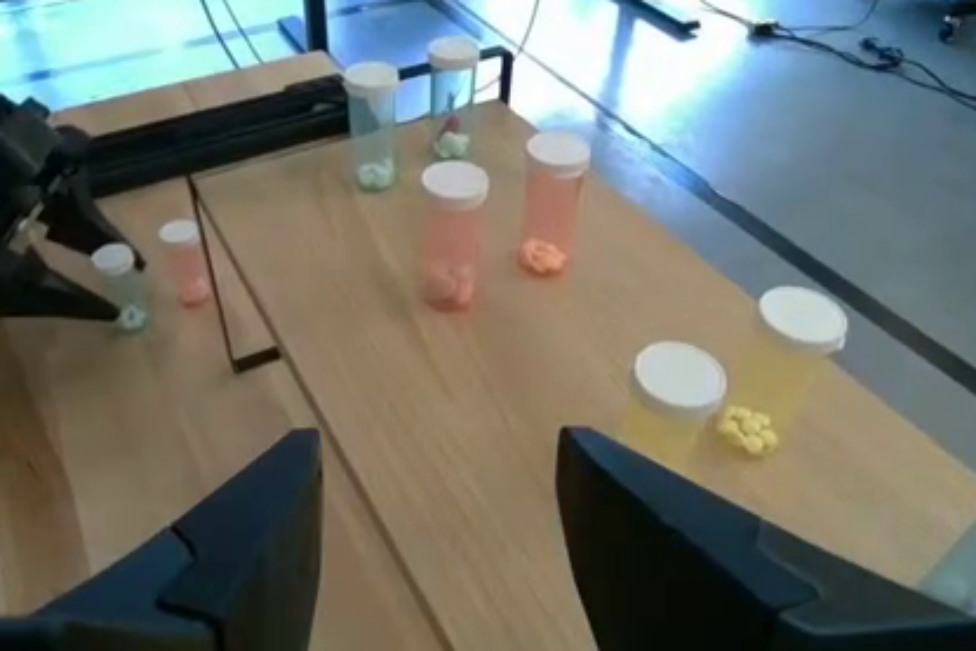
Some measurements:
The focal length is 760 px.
(1) If a sheet slid horizontally across the camera's lens and covered the pink bottle at 455,182 before the white cap at 676,372, which side did it come in from, right or left?
Solution: left
(2) If this photo were mirrored left-to-right, would the white cap at 676,372 appear on the left or right of the pink bottle at 455,182?
Solution: left
